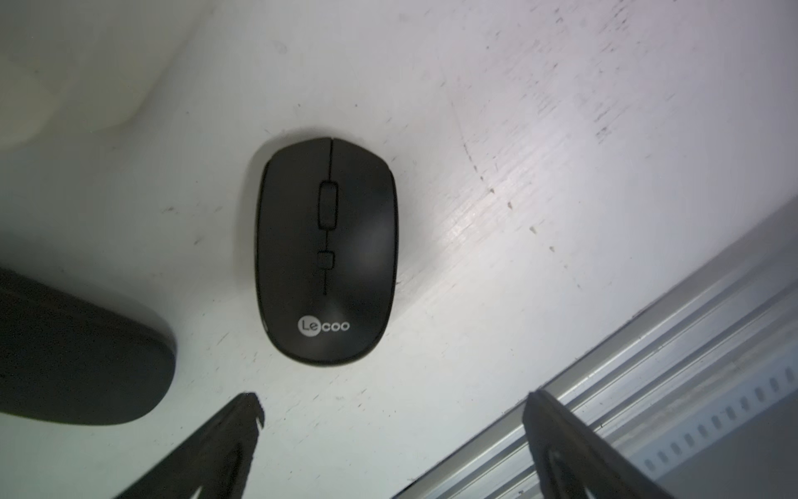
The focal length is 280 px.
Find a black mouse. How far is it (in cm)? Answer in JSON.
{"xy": [328, 215], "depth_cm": 10.6}
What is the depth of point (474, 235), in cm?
14.2
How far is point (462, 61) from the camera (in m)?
0.12
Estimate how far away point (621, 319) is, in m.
0.17
